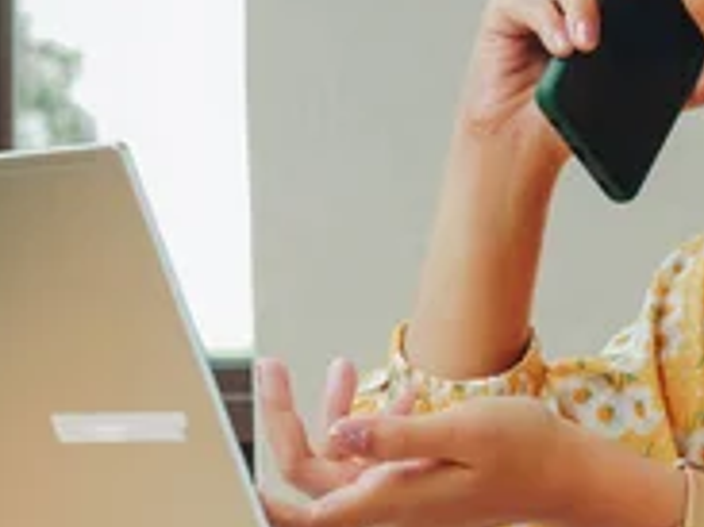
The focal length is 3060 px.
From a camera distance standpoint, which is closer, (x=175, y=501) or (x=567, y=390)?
(x=175, y=501)

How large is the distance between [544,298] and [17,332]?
1684 millimetres

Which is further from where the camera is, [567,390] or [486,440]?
[567,390]

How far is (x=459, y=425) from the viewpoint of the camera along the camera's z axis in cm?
130

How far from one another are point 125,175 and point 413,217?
5.82 feet

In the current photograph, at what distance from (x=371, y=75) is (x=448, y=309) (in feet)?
3.57

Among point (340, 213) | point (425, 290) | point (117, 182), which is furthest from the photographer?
point (340, 213)

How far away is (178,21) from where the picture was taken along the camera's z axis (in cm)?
322

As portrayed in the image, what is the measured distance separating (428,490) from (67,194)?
25 cm

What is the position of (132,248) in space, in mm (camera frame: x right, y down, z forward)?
(-81, -6, 1139)

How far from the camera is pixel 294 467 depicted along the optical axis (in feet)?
4.58

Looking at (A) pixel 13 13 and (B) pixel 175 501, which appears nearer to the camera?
(B) pixel 175 501

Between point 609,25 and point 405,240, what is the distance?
1.06 metres

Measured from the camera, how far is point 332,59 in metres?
2.93

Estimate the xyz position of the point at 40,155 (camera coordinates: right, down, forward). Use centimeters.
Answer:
(-11, -4, 114)

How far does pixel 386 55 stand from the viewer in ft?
9.59

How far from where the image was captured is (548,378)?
1.90 m

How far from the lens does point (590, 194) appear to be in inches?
113

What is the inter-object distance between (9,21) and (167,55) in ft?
0.55

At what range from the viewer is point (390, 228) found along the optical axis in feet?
9.52

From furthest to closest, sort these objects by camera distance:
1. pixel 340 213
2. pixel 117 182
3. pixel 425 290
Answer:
1. pixel 340 213
2. pixel 425 290
3. pixel 117 182

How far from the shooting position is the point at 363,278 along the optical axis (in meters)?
2.90

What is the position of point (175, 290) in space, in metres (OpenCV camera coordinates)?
(-0.07, 0.01, 1.15)
